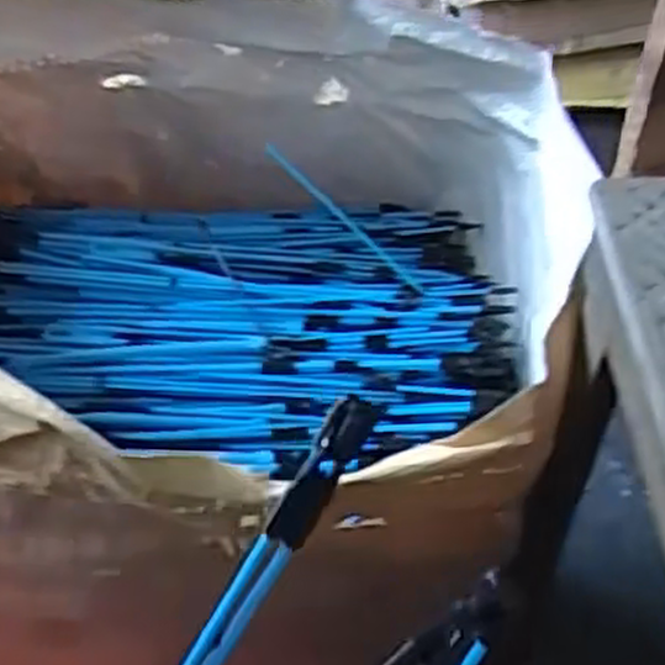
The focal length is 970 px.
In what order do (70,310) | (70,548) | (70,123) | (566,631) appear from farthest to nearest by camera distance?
(566,631) → (70,123) → (70,310) → (70,548)

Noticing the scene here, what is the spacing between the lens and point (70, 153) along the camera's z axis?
68.3 cm

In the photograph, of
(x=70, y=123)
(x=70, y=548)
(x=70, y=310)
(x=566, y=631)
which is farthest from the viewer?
(x=566, y=631)

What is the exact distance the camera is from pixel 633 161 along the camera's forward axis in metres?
0.403

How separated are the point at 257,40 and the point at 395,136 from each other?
0.381 ft

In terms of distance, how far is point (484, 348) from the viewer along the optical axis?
1.932 ft

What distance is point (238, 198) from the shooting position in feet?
2.371

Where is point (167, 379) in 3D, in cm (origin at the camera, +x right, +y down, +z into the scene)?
(-9.4, 2.6, 56.7)

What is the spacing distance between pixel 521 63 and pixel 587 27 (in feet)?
2.931

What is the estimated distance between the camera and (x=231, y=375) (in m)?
0.569

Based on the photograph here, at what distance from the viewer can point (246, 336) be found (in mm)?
583

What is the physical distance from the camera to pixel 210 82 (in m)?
0.630

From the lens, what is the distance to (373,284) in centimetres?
63.3

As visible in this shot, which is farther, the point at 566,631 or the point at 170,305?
the point at 566,631

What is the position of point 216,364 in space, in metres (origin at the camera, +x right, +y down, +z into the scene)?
(-0.067, 0.018, 0.573)

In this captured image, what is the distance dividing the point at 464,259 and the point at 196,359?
230 mm

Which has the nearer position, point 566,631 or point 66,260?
point 66,260

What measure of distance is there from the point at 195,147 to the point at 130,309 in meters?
0.146

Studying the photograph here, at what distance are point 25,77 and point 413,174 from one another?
0.265 m

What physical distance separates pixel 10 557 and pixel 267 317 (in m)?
0.193

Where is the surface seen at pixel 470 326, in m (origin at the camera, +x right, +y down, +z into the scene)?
(0.086, -0.004, 0.597)

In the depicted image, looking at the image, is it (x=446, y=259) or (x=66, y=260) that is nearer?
(x=66, y=260)

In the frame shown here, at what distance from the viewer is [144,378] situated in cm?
56.8
